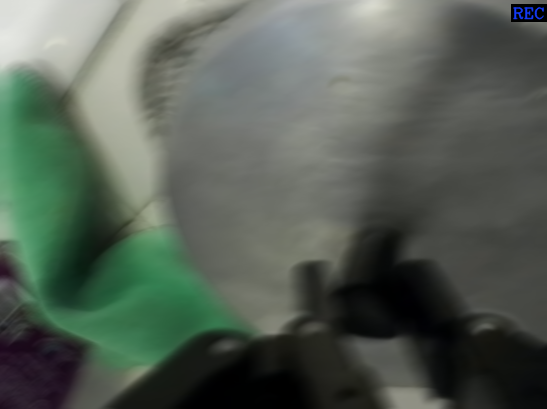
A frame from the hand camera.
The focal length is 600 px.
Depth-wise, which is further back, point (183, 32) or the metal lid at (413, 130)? point (183, 32)
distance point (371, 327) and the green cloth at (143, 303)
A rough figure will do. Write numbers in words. one hundred twenty-one millimetres
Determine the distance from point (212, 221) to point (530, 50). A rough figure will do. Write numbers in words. one hundred seven millimetres
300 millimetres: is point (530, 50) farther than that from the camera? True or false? false
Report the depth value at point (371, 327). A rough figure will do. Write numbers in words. one hundred sixty-one millimetres
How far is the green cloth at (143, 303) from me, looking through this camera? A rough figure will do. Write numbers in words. two hundred fifty-one millimetres
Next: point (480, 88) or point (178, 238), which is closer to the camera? point (480, 88)
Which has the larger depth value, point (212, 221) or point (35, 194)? point (35, 194)
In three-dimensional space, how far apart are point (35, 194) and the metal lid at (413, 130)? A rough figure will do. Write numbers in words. one hundred forty-nine millimetres
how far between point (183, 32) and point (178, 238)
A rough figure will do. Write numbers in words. seventy-one millimetres
